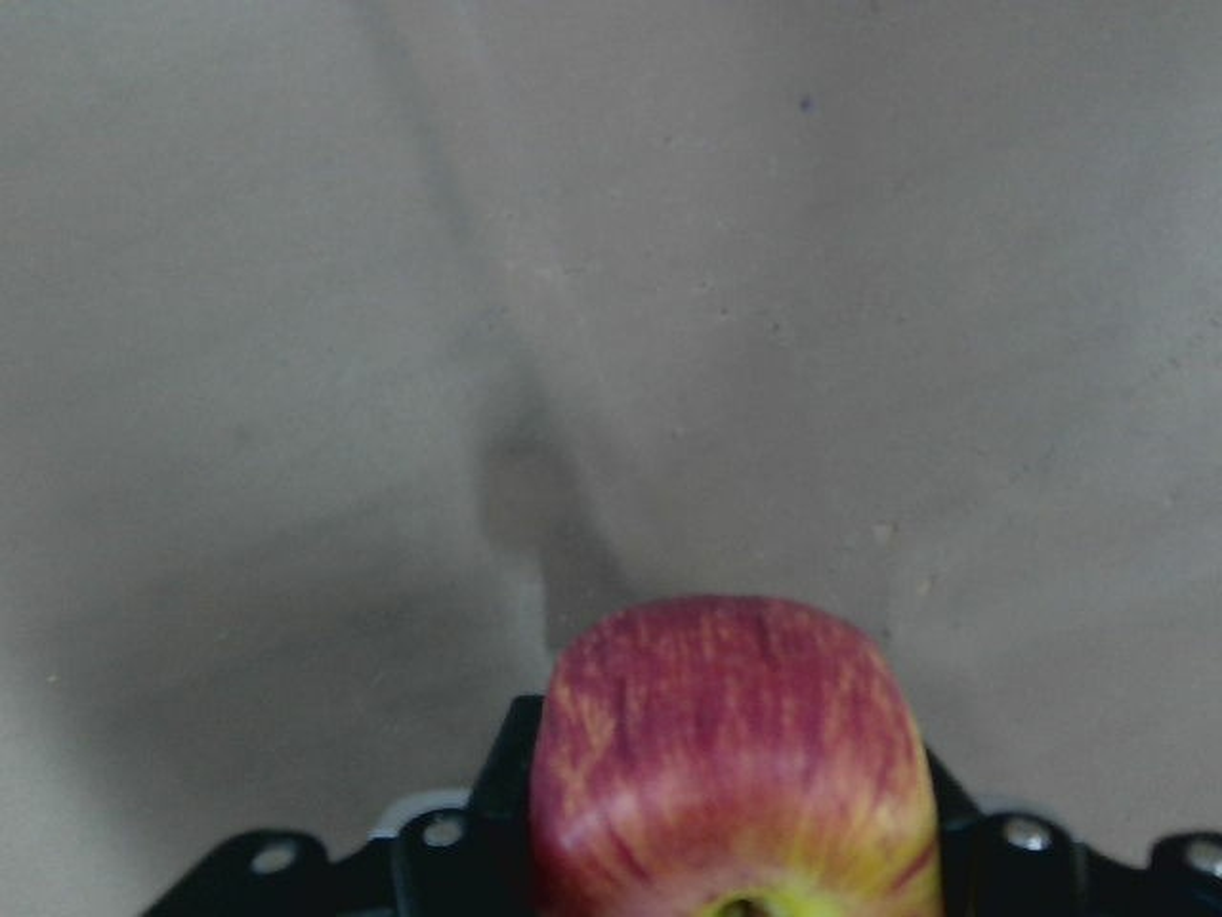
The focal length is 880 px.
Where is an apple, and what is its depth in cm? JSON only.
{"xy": [728, 768], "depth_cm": 11.0}
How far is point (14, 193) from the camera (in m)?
0.139
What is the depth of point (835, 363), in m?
0.152
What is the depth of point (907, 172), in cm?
14.7
